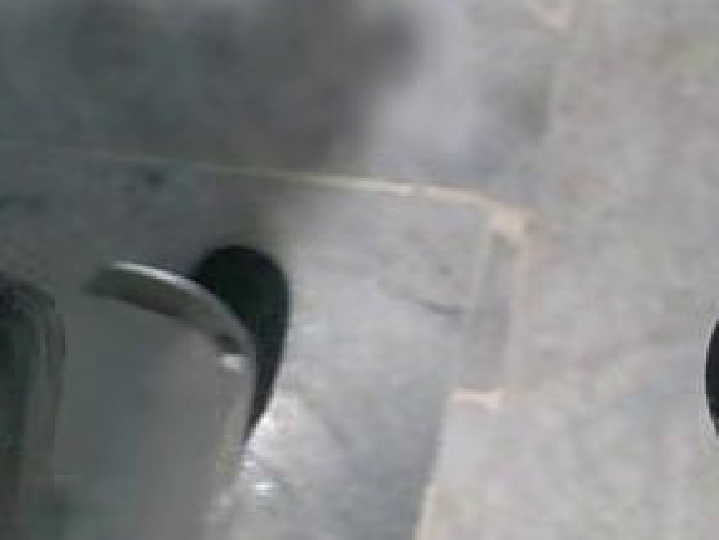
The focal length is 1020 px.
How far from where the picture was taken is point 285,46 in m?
0.624

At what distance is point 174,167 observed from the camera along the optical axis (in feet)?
2.056

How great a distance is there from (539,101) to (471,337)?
0.505ft

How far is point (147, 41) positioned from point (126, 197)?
0.314 ft

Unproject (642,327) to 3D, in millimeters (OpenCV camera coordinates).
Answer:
(179, 37, 665)

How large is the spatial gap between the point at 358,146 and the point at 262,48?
8.4 centimetres

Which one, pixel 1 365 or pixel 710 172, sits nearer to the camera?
pixel 1 365

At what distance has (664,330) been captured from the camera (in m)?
0.666

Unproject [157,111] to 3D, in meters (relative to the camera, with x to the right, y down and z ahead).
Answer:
(-0.124, -0.097, 0.620)

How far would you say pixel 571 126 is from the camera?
25.57 inches

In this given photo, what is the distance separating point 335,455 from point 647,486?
203 millimetres

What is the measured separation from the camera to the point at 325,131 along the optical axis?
63.3 cm

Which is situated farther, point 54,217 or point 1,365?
point 54,217

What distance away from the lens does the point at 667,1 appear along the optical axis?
65.0cm

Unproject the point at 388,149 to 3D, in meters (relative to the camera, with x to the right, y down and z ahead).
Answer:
(0.017, -0.075, 0.639)

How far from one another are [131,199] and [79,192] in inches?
1.29

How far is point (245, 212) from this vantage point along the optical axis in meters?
0.634

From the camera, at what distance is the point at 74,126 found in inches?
24.32

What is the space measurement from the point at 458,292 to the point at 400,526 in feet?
0.507

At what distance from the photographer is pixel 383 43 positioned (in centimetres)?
63.1
